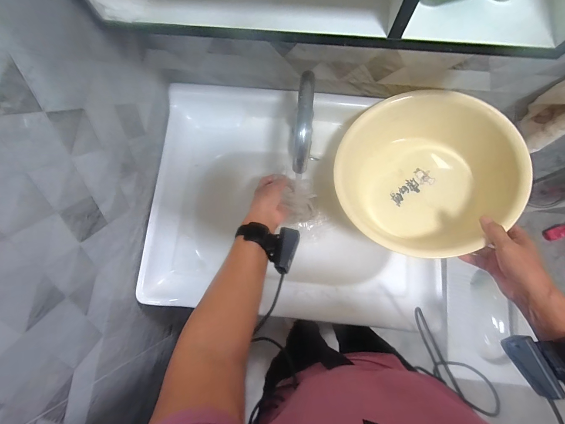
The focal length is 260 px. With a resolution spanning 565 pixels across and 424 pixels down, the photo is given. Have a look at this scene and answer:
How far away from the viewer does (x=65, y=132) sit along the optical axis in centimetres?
34.8

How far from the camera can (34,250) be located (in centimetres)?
31.9

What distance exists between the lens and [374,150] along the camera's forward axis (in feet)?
1.91

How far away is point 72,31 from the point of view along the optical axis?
34.4 centimetres

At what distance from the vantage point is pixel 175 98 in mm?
577

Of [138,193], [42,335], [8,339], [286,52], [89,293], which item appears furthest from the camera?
[138,193]

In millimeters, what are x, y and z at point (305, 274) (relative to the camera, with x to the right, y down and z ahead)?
(60, 160, 676)

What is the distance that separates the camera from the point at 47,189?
330mm

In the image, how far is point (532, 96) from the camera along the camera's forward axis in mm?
504

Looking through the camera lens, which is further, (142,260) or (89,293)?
(142,260)

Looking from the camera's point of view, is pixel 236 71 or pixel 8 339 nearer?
pixel 8 339

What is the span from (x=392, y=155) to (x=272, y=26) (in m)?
0.39

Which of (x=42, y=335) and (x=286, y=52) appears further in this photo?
(x=286, y=52)

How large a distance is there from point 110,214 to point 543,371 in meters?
0.66

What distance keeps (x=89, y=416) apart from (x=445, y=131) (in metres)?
0.82

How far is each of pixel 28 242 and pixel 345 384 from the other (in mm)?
410

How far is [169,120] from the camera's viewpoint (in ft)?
1.91

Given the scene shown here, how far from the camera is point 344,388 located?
0.30 meters

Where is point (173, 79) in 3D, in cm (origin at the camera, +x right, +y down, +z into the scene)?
(-23.1, -28.0, 55.6)

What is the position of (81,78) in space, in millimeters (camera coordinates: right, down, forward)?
(-277, -184, 364)

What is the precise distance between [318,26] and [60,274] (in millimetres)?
457

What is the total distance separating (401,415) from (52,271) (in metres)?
0.43

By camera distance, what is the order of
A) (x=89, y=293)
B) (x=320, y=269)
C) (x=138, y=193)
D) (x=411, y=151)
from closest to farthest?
(x=89, y=293) → (x=138, y=193) → (x=411, y=151) → (x=320, y=269)
